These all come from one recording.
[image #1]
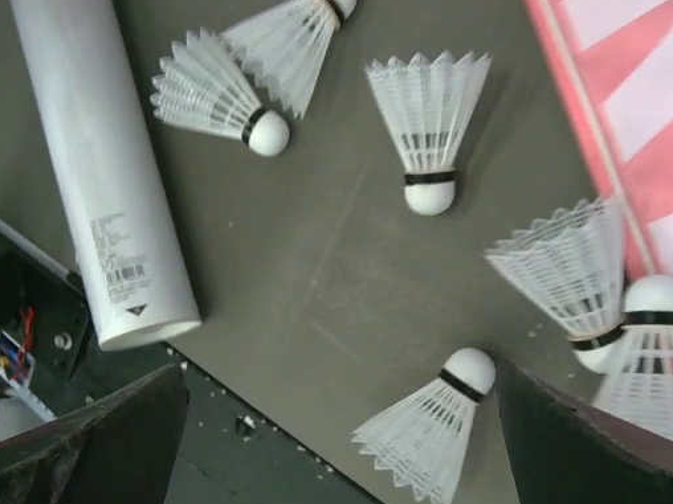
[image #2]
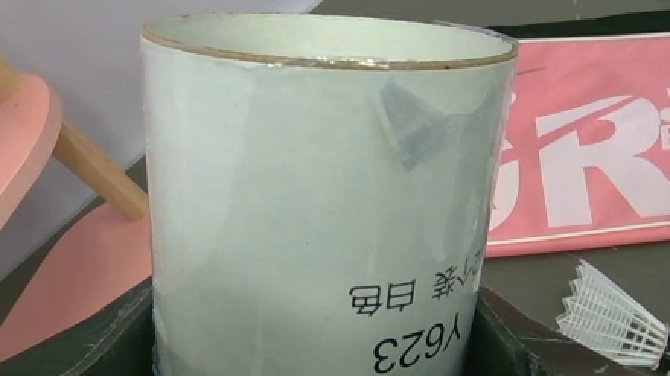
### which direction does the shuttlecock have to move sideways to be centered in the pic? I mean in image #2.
left

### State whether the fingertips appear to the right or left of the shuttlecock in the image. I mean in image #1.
right

